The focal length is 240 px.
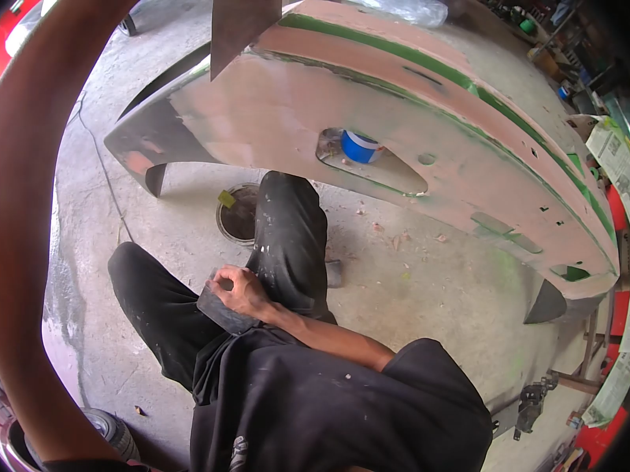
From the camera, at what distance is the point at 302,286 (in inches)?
18.14

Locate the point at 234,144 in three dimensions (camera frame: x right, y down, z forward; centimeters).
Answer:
(-10.8, -12.5, 30.1)

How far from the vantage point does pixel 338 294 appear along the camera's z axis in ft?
2.613

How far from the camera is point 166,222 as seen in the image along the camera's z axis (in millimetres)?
787

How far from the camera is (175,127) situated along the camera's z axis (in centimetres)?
28.4

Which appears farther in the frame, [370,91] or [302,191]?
[302,191]

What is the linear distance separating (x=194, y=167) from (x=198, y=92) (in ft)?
2.328

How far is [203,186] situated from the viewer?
826 millimetres

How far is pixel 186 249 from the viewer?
77.6cm

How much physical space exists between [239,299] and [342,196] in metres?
0.552

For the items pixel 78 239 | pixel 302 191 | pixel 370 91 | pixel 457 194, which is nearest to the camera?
pixel 370 91

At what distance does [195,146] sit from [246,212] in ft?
1.161

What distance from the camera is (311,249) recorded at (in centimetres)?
48.4

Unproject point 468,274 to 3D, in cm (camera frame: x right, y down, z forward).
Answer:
(63.5, 15.4, 84.9)

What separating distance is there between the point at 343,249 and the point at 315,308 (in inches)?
14.96

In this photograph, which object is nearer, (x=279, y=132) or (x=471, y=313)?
(x=279, y=132)

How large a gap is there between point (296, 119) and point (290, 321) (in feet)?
1.112

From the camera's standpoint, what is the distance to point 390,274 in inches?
32.04

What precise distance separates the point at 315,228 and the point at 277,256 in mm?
99

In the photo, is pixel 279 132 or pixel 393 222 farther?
pixel 393 222

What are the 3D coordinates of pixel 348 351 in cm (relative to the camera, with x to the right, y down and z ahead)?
(6.6, 21.3, 41.4)

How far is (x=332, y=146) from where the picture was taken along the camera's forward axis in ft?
2.834

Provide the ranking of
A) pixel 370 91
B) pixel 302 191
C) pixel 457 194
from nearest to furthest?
pixel 370 91, pixel 457 194, pixel 302 191
